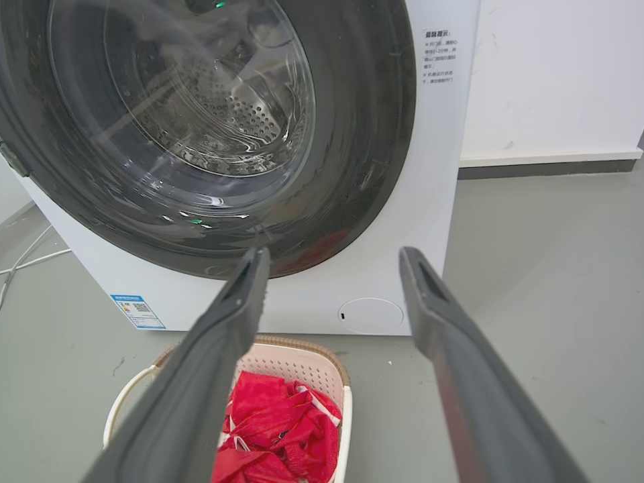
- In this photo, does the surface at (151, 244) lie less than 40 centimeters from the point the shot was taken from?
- nope
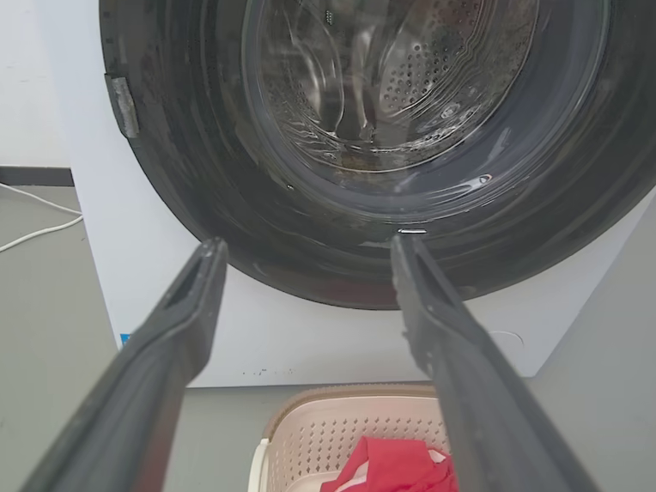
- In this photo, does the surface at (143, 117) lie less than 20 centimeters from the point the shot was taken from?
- nope
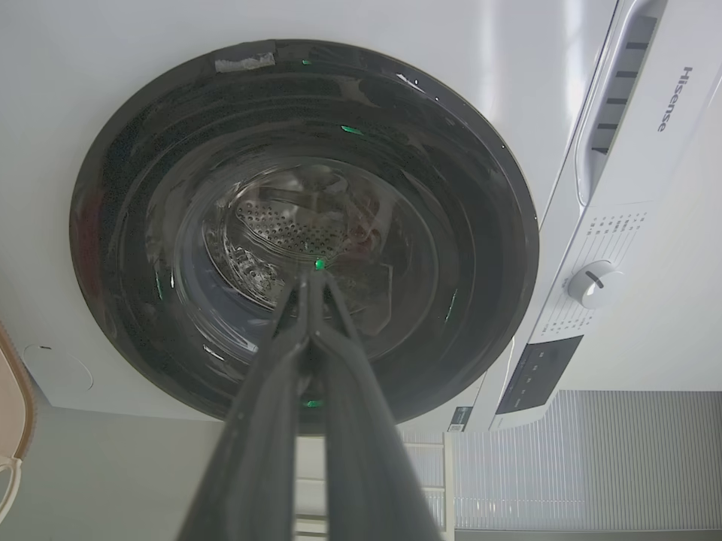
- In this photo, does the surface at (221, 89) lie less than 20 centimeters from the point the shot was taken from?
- nope
